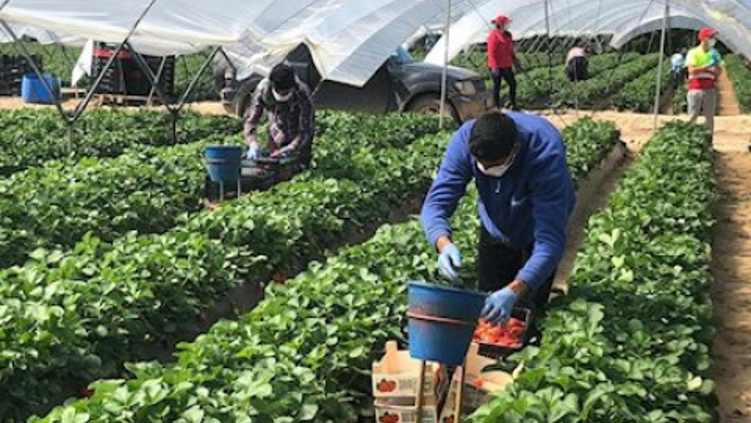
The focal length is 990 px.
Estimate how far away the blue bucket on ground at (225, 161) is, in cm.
817.2
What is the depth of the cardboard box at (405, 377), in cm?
402.7
